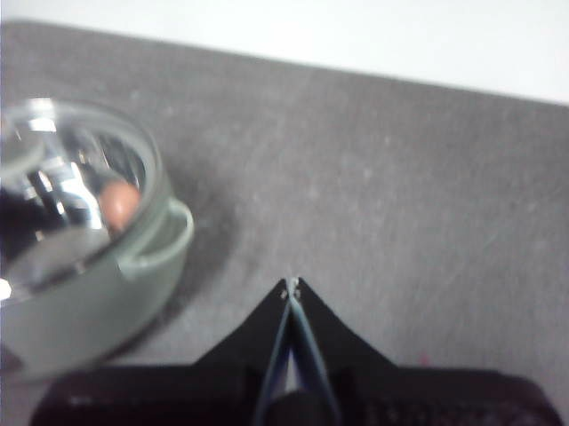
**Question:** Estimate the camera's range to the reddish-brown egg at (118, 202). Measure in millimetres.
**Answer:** 397 mm

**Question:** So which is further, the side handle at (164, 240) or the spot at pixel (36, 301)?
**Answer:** the side handle at (164, 240)

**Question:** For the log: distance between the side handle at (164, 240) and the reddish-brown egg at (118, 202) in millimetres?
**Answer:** 95 mm

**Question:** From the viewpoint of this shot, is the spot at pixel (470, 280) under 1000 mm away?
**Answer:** yes

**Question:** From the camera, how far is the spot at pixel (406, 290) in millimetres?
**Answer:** 427 mm

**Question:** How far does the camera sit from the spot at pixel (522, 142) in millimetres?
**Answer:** 603 mm

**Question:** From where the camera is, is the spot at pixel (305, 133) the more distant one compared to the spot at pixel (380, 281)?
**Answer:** yes

